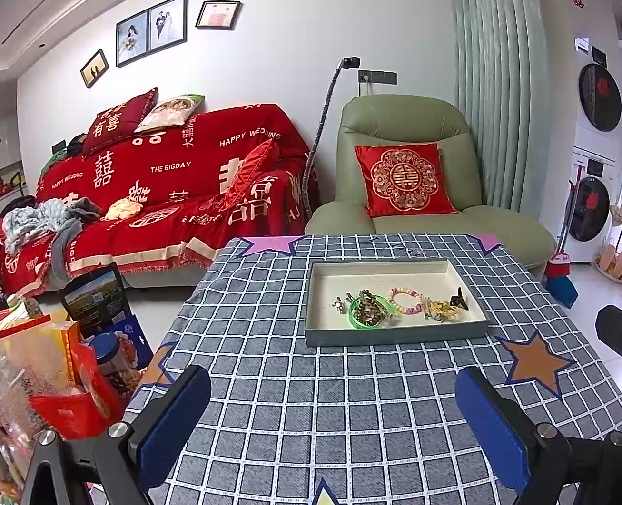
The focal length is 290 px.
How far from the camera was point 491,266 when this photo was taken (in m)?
0.604

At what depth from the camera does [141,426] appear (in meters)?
0.067

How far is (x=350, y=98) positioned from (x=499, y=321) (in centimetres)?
176.2

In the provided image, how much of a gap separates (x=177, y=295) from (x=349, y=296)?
128.6cm

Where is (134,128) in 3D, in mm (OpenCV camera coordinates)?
(-1220, -881, 1634)

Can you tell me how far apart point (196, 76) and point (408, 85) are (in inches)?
57.66

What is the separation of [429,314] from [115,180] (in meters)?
2.149

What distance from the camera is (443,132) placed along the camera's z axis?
1.380 meters

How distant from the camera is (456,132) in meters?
1.386

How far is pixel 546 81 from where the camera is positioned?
0.808 metres

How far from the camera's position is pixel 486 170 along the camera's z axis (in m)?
1.388

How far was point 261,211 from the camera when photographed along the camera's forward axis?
1.152 m

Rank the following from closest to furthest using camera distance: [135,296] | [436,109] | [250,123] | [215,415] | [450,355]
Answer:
[215,415]
[450,355]
[436,109]
[135,296]
[250,123]

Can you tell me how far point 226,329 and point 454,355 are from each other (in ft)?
1.205

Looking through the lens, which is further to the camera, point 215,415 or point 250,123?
point 250,123

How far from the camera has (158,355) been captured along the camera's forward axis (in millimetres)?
410

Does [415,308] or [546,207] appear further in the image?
[546,207]

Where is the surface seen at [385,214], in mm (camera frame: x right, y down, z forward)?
(322, -168, 1246)

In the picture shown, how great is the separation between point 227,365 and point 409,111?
4.884ft

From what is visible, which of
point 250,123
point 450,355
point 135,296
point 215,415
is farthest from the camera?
point 250,123

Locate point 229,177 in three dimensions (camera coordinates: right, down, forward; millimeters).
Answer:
(-485, -450, 1667)

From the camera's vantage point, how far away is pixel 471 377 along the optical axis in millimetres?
85

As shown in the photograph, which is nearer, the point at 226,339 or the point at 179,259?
the point at 226,339
